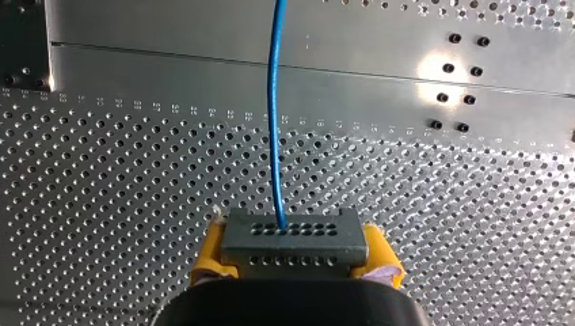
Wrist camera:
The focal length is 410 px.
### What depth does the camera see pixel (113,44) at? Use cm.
42.3 cm

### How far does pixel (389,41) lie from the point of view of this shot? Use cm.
42.4 cm

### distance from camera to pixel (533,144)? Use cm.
46.0 cm

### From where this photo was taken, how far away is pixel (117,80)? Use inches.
17.1 in

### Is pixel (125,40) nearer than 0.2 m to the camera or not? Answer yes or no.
no

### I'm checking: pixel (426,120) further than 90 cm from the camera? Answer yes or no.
no

